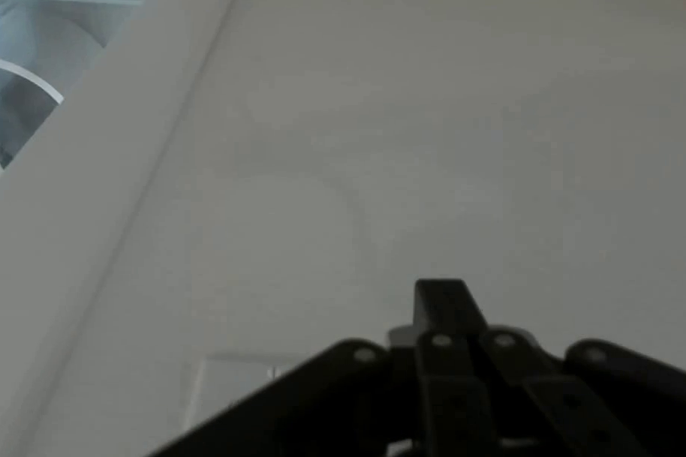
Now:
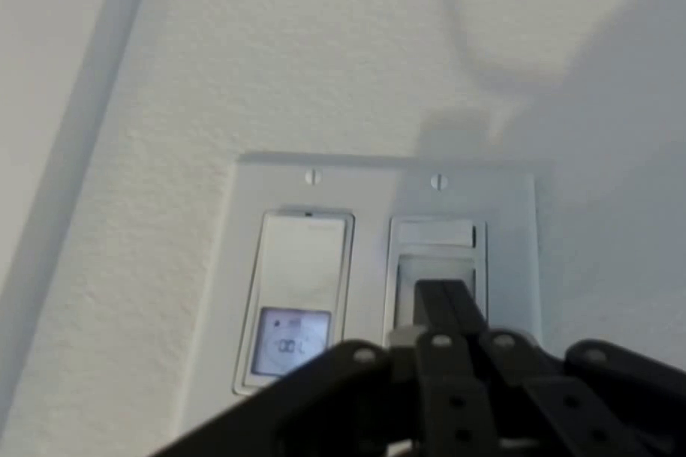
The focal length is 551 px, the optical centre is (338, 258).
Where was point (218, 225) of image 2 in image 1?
[188, 414]
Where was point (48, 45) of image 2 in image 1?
[46, 261]
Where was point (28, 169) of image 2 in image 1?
[14, 363]
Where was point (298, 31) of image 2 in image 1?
[260, 260]
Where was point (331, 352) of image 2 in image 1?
on the gripper
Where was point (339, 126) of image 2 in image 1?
[294, 333]
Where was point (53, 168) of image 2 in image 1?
[38, 363]
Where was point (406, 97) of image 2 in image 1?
[347, 313]
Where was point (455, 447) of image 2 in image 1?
on the gripper
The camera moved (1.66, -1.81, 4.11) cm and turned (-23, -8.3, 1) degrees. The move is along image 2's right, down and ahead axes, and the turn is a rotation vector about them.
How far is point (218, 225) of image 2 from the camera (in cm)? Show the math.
Match in image 1: (188, 414)
Lens distortion: small
Corrected for the turn = (188, 414) rotated by (23, 8.3, -1) degrees = (276, 189)
Disparity in x = 276 − 218 = 58 px
Pixels from centre = 276 − 338 = -62 px
Depth = (focal length × move right − pixels from centre × move ahead) / disparity = (551 × 1.66 − (-62) × 4.11) / 58 = (914.66 − (-254.82)) / 58 = 1169.48 / 58 = 20.2 cm
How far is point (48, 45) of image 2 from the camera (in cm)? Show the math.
Match in image 1: (46, 261)
Lens distortion: small
Corrected for the turn = (46, 261) rotated by (23, 8.3, -1) degrees = (122, 40)
Disparity in x = 122 − 48 = 74 px
Pixels from centre = 122 − 338 = -216 px
Depth = (focal length × move right − pixels from centre × move ahead) / disparity = (551 × 1.66 − (-216) × 4.11) / 74 = (914.66 − (-887.76)) / 74 = 1802.42 / 74 = 24.4 cm
